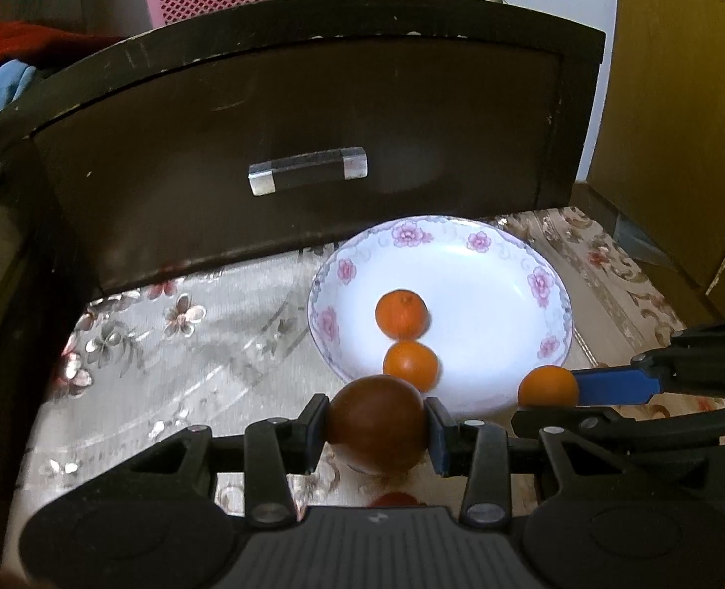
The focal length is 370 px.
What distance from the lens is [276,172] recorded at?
255mm

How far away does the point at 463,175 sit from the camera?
307 millimetres

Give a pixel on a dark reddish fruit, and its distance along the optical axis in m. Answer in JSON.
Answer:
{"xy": [377, 423], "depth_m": 0.118}

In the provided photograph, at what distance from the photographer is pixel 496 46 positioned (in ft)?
0.740

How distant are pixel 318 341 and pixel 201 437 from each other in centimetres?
13.4

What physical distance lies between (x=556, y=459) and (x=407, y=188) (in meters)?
0.269

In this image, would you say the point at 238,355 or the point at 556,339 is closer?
the point at 556,339

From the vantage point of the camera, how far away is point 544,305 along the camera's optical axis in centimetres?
24.2

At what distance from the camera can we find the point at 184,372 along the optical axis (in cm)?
24.6

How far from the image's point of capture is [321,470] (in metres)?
0.196

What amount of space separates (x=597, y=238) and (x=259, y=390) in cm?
35.0

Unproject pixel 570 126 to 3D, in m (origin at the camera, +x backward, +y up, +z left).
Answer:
(-0.283, 0.164, -0.196)

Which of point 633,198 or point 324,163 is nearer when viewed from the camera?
point 324,163

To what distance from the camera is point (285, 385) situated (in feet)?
0.781

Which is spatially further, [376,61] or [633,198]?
[633,198]

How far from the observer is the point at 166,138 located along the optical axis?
22.8 centimetres

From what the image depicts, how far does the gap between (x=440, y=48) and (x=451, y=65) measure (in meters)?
0.017

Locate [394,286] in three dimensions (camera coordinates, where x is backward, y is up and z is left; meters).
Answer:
(-0.283, 0.006, -0.025)
